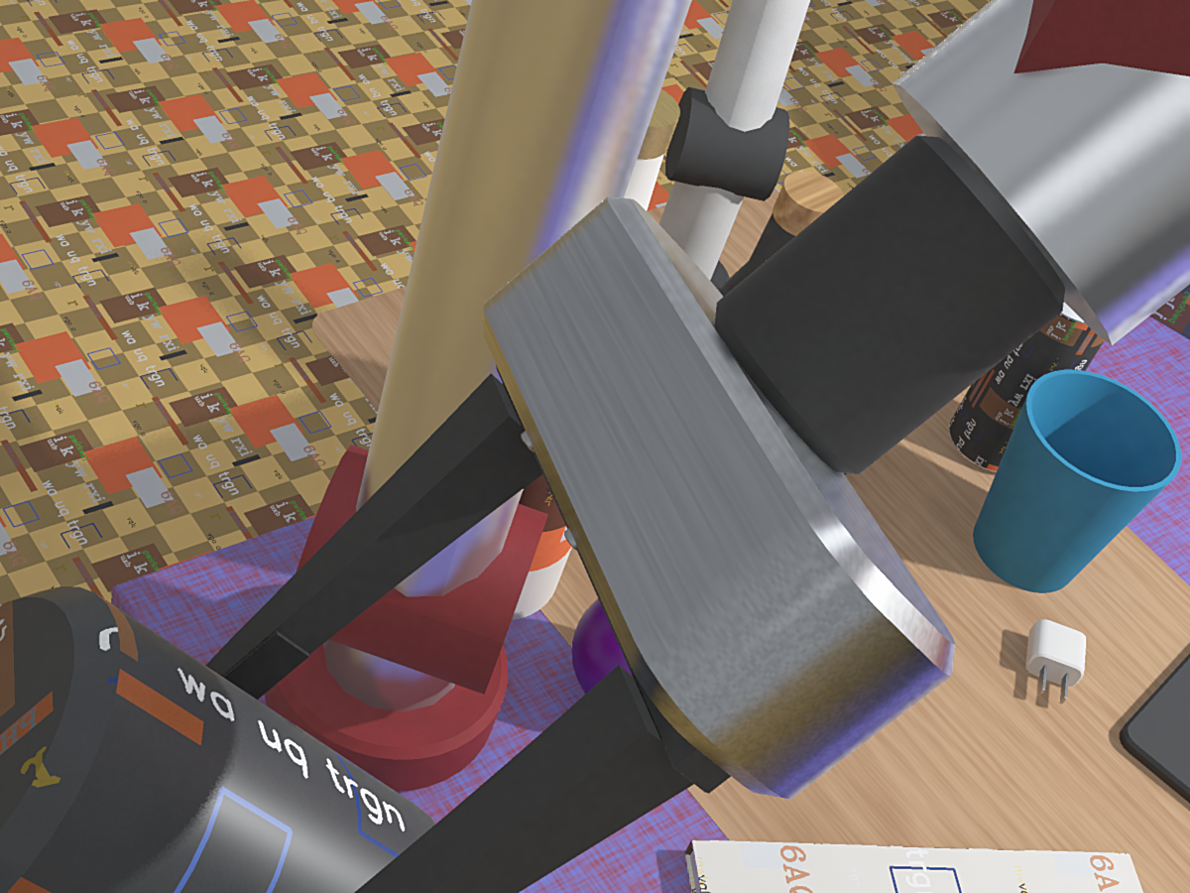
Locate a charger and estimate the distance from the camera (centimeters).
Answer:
(1055, 655), 99.5 centimeters

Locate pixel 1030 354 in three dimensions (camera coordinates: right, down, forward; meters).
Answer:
(0.249, -0.053, 1.046)

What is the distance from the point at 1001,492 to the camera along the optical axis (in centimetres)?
102.7

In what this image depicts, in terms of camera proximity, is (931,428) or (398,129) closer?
(931,428)

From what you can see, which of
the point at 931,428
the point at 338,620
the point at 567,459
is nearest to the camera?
the point at 567,459

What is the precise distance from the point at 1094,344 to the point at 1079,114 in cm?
74.3

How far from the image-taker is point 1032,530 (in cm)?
101.4

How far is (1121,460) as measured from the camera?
1.044m

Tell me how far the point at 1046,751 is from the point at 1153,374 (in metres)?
0.355

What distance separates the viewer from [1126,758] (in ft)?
3.225

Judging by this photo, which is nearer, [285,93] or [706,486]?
[706,486]

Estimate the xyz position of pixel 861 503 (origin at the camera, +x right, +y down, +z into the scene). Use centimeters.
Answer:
(5.2, 1.1, 35.9)

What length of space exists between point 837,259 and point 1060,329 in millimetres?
717

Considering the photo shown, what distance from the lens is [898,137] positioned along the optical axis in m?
2.483

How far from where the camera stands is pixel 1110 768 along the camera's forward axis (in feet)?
3.199

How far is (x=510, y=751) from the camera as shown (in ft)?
2.898

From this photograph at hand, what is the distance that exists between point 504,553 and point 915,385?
1.483 ft

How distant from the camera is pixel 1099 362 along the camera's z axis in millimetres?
1217
